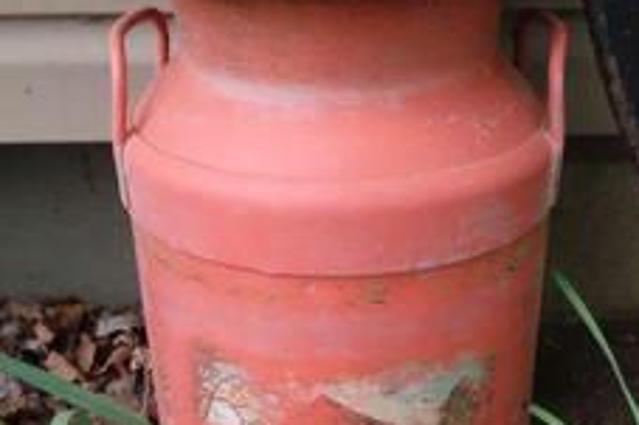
Looking at this photo, what's the depth of the milk can handle at x=122, y=77?
[A] 3.0m [B] 1.4m
[B] 1.4m
Quick check: how far is the milk can handle at x=122, y=77 from pixel x=54, y=111?
[A] 0.1m [B] 0.2m [C] 0.4m
[C] 0.4m
Depth estimate for the orange milk can at x=339, y=237, please.
[A] 1.3m [B] 2.4m
[A] 1.3m
